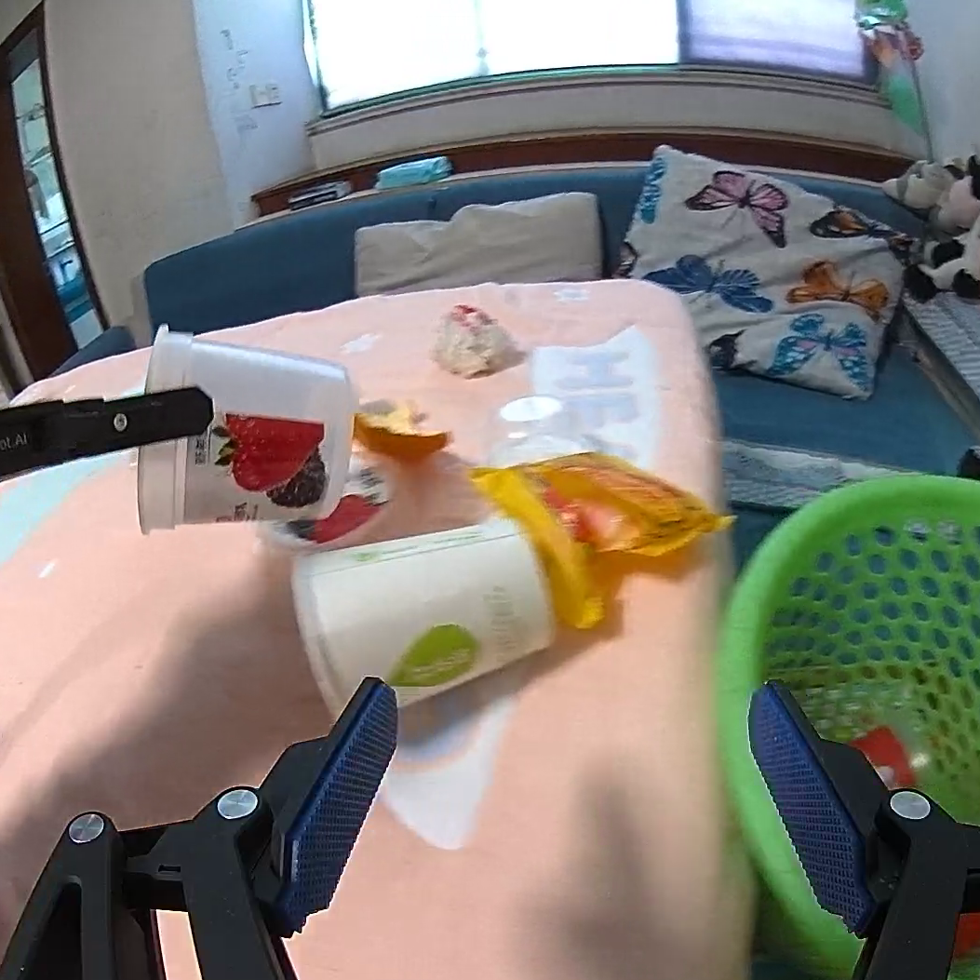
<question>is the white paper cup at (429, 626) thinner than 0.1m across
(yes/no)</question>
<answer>yes</answer>
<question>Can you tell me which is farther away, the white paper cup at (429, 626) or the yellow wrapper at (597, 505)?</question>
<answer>the yellow wrapper</answer>
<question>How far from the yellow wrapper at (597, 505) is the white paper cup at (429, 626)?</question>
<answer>roughly 9.0cm</answer>
